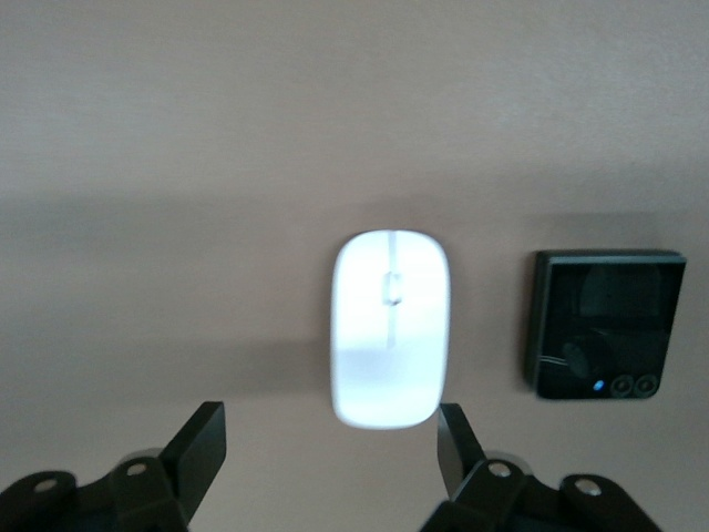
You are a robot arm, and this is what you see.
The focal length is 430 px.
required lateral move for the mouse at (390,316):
right
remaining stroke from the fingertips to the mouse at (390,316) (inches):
1.9
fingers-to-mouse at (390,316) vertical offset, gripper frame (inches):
up: 1.4
